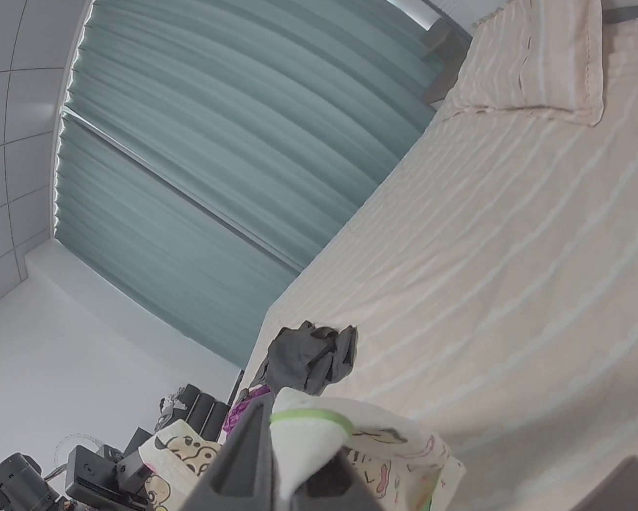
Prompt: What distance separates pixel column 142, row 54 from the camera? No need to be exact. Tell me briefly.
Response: Depth: 4 feet.

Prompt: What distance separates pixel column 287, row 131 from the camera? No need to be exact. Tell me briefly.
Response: Depth: 5 feet.

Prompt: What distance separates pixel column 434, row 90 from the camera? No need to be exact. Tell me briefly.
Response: Depth: 4 feet.

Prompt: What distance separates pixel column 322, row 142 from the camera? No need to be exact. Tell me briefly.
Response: Depth: 5 feet.

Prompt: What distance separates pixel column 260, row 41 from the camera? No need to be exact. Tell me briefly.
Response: Depth: 4 feet.

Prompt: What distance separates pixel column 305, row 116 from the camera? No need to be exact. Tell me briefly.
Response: Depth: 5 feet.

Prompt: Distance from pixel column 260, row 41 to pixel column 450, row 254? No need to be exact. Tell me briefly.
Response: Roughly 5 feet in a straight line.

